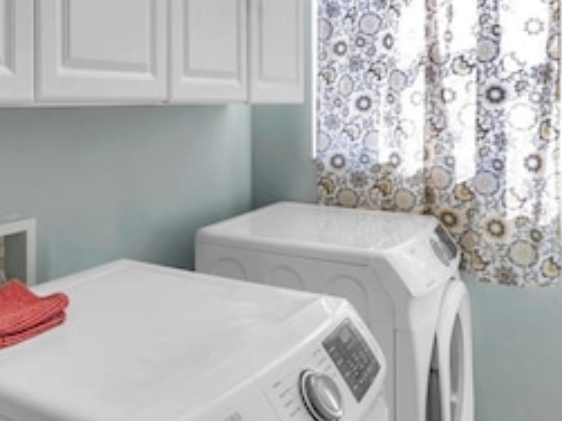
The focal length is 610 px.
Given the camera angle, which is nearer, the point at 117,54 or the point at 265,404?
the point at 265,404

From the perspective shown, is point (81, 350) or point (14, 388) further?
point (81, 350)

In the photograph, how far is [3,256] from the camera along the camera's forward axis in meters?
1.53

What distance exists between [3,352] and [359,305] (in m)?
1.02

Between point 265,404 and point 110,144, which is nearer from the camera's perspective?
point 265,404

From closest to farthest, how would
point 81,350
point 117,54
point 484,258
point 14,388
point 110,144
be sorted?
point 14,388 < point 81,350 < point 117,54 < point 110,144 < point 484,258

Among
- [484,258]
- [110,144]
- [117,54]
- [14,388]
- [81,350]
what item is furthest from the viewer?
[484,258]

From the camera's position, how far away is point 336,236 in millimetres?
2023

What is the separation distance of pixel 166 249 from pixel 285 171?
0.79 metres

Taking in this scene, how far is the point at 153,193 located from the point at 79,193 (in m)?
0.37

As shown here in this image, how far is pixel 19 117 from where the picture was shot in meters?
1.51

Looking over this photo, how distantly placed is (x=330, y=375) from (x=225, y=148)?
1.50 metres

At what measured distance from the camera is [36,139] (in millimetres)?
1576

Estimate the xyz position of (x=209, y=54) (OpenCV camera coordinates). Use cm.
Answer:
(-22, -46, 173)

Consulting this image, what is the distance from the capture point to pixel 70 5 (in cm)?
117

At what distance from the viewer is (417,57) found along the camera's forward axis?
2396 millimetres

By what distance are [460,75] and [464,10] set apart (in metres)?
0.24

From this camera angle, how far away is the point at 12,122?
149cm

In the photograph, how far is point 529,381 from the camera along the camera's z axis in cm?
249

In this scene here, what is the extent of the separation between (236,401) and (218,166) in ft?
5.30

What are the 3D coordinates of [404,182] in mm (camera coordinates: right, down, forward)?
(461, -130, 2492)

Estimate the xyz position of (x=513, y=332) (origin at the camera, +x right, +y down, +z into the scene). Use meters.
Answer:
(0.82, 0.41, 2.48)

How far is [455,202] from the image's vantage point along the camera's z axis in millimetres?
2410
